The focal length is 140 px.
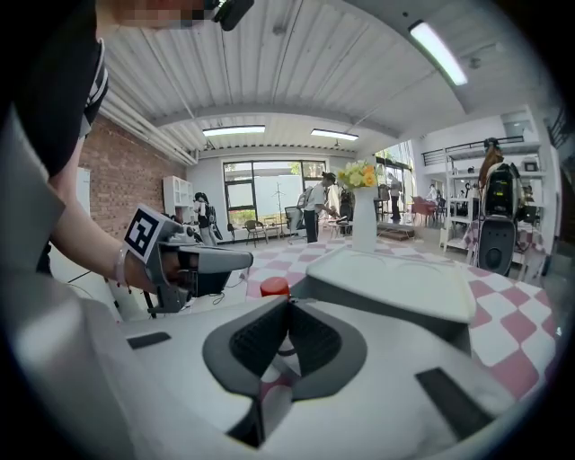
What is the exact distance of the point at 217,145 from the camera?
3393mm

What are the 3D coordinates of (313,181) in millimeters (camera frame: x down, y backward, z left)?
(-1527, -4516, -879)

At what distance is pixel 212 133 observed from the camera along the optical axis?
2134 millimetres

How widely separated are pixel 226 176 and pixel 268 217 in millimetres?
1929

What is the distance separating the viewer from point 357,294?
0.160 m

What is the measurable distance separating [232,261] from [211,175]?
454.4 centimetres

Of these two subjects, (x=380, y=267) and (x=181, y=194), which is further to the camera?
(x=181, y=194)

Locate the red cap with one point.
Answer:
(274, 287)

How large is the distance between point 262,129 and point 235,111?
2.037 ft

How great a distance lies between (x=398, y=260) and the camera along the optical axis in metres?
0.210

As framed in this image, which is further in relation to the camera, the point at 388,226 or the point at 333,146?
the point at 333,146

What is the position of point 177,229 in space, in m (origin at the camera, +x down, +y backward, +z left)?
(0.006, -0.199, 0.193)

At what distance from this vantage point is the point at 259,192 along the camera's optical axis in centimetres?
432.5

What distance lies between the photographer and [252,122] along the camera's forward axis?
2550 millimetres

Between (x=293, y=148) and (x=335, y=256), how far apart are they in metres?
4.529

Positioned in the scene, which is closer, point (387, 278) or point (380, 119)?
point (387, 278)

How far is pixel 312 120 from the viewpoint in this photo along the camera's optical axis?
2.623 m

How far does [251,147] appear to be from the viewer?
3.764 metres
